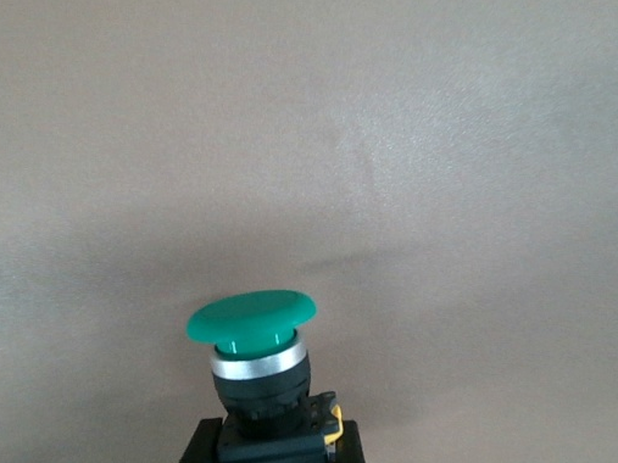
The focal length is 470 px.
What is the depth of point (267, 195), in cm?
18.9
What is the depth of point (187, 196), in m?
0.188
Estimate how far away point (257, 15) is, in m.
0.179
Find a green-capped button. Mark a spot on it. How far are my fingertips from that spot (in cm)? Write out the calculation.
Where the fingertips would meet: pixel (278, 444), depth ≈ 16.4 cm
Green-capped button: pixel (248, 325), depth ≈ 13.8 cm
Ahead = object depth - fingertip depth = 13.8 - 16.4 = -2.6 cm
Right of the fingertips ≈ -0.7 cm
Down from the fingertips ≈ -4.4 cm
Distance = √(ahead² + right² + down²) = √((-2.6)² + (-0.7)² + (-4.4)²) = 5.2 cm
